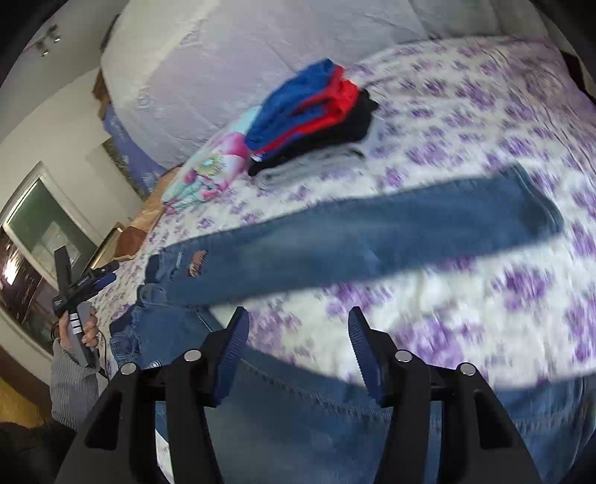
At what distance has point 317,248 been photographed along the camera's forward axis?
24.4cm

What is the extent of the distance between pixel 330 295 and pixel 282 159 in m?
0.310

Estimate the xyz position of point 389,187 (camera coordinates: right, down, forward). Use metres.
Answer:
(0.115, -0.086, 0.272)

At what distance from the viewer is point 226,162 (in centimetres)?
57.0

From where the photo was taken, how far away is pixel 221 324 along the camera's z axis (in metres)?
0.254

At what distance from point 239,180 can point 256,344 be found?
478 millimetres

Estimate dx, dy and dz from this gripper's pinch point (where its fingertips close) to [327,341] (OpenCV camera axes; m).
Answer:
(0.022, 0.036, 0.051)

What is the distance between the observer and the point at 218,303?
0.274 meters

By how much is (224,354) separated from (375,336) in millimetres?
60

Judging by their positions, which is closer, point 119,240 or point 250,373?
point 250,373

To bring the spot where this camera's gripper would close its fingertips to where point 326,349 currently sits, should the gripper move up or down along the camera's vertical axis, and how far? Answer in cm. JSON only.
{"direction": "down", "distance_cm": 4.1}

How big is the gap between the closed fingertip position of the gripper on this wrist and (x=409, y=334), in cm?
8.7

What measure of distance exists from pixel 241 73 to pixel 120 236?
857mm

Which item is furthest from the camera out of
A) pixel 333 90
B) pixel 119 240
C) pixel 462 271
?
pixel 119 240

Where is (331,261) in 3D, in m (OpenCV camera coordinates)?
(0.032, 0.007, 0.227)

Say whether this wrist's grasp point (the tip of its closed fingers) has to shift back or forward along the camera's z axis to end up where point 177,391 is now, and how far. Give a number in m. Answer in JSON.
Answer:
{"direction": "back", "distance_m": 0.074}

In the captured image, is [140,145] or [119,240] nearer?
[119,240]

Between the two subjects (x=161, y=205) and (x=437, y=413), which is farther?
(x=161, y=205)

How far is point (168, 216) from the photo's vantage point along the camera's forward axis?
74.2 cm

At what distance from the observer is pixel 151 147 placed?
1.034 metres

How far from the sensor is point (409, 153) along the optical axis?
0.985 feet

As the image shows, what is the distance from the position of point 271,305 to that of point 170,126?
114.4 cm

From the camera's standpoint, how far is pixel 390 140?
0.355 meters

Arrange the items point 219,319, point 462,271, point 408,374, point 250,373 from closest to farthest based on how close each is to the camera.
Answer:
point 408,374, point 462,271, point 250,373, point 219,319

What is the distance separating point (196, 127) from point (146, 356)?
3.337 ft

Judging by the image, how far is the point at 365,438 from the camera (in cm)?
11.0

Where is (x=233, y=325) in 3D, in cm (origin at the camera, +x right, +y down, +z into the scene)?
(-3.1, 3.4, 10.1)
